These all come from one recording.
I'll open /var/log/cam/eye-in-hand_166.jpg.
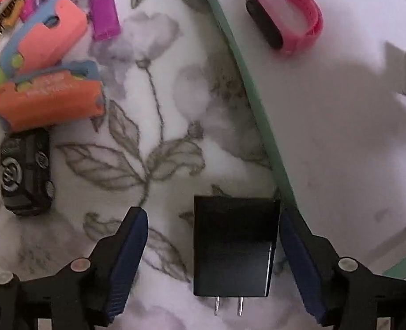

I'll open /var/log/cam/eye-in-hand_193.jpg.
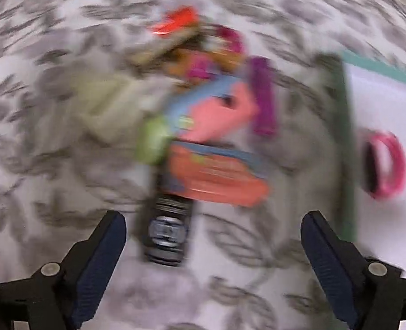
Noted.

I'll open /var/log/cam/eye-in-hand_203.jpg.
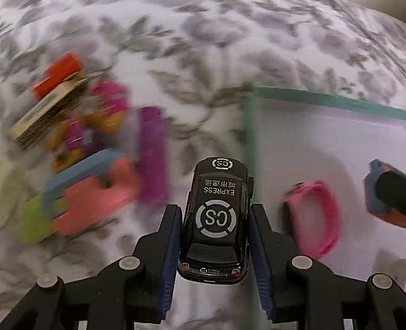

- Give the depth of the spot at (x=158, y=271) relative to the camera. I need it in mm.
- 79 millimeters
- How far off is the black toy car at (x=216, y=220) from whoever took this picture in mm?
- 116 millimeters
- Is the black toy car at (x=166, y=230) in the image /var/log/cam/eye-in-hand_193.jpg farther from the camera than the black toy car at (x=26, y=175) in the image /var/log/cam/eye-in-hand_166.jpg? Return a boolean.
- true
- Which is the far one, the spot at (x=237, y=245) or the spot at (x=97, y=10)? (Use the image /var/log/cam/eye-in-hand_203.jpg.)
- the spot at (x=97, y=10)
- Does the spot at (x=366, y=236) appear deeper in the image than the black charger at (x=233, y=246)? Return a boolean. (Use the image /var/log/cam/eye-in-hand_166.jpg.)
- true
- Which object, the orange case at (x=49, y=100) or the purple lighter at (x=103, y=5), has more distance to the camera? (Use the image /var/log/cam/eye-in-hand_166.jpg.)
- the purple lighter
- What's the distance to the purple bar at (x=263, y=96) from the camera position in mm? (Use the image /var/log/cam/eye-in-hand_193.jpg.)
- 226 millimeters
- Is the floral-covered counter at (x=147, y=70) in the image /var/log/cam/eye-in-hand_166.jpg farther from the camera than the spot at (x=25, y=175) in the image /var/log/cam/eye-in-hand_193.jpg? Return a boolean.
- false
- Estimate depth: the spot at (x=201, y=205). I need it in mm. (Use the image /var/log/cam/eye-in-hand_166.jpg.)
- 124 millimeters
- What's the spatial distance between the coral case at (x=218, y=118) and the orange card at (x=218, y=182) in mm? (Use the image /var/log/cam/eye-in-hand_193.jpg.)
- 55 millimeters
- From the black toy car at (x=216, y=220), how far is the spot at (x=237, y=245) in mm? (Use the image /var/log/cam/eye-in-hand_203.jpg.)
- 14 millimeters
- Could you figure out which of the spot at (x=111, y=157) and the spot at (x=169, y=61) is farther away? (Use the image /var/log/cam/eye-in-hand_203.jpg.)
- the spot at (x=169, y=61)
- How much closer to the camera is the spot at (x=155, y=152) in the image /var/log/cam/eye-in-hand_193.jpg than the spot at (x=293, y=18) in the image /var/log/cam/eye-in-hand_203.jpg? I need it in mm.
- 91 millimeters
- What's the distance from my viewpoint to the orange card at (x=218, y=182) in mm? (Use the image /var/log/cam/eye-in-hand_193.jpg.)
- 174 millimeters
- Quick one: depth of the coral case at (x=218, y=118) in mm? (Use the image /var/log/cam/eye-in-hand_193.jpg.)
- 204 millimeters
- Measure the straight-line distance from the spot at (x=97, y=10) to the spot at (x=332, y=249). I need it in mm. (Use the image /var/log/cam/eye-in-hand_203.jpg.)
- 326 millimeters
